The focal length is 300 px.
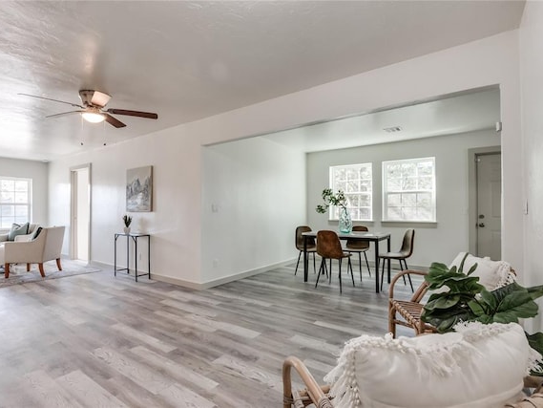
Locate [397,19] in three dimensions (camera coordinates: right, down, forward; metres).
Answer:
(0.87, -1.28, 2.09)

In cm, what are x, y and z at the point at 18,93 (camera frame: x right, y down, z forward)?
(-280, -122, 329)

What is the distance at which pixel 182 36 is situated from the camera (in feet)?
7.39

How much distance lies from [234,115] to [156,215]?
232cm

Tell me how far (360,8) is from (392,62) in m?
0.89

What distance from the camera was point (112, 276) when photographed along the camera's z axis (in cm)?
528

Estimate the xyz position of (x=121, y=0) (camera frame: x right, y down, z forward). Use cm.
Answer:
(-93, -125, 184)

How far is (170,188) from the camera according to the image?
489 cm

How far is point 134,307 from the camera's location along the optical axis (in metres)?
3.62

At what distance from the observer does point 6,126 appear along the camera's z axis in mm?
4586

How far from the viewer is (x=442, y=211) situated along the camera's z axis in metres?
5.39

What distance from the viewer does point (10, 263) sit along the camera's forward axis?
5161 mm

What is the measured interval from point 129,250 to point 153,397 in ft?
13.6

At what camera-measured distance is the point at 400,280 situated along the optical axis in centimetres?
498

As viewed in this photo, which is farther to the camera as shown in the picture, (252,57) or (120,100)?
(120,100)

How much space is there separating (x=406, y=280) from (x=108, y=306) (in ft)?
14.4

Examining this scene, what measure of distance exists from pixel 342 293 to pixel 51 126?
5072mm

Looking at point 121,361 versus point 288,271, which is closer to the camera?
point 121,361

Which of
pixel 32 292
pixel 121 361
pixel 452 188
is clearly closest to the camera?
pixel 121 361

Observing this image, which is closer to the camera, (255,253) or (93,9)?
(93,9)

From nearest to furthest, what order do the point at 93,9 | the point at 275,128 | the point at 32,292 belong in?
the point at 93,9
the point at 275,128
the point at 32,292

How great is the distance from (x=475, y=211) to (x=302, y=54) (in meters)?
4.28

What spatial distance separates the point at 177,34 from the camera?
223 cm
